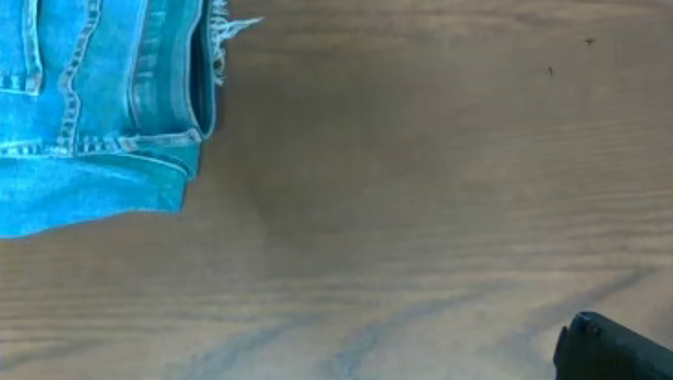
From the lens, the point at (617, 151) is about 42.5 cm away.
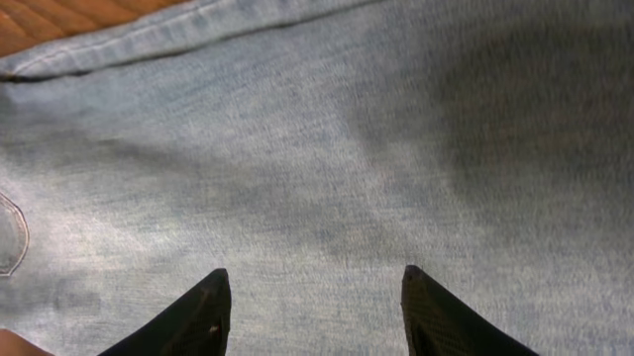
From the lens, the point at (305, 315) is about 17.9 cm away.
